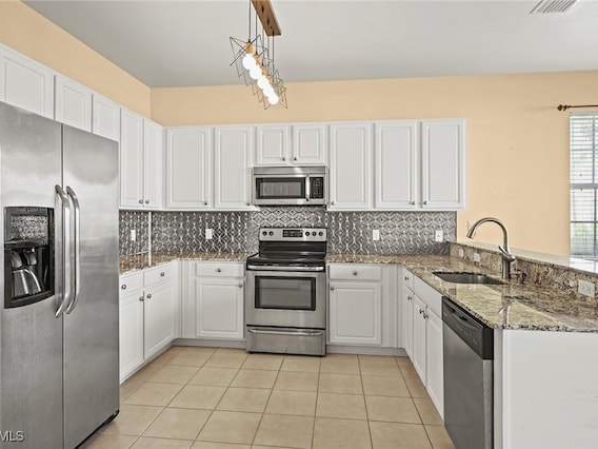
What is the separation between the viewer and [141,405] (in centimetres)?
259

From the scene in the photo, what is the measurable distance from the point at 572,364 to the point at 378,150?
8.61 ft

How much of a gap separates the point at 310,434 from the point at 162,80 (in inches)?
147

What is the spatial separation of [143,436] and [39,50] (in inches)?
110

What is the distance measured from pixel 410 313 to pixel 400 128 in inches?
69.4

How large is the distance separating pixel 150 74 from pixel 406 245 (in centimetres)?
325

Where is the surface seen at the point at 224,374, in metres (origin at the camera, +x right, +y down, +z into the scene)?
(-0.61, 1.22, 3.12)

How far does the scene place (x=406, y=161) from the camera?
3.75 m

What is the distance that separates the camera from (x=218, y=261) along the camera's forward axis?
3685 millimetres

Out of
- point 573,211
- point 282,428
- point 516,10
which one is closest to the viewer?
point 282,428

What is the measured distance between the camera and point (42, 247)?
1.78 metres

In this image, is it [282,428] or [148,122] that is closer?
[282,428]

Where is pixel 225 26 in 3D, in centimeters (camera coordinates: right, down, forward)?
(-58, -156, 302)

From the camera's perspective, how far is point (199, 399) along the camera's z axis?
8.78 ft

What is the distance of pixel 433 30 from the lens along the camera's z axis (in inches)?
123

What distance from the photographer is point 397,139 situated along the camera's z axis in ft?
12.3

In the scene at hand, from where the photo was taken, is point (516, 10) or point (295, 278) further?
point (295, 278)

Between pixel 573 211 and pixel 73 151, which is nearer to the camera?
pixel 73 151

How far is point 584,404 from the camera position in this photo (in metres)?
1.46

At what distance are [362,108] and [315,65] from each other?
737mm

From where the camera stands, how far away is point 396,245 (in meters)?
4.12

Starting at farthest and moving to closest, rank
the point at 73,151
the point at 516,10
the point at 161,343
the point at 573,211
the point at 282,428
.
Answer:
1. the point at 573,211
2. the point at 161,343
3. the point at 516,10
4. the point at 282,428
5. the point at 73,151

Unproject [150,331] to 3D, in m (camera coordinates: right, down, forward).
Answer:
(-1.25, 0.90, 3.19)
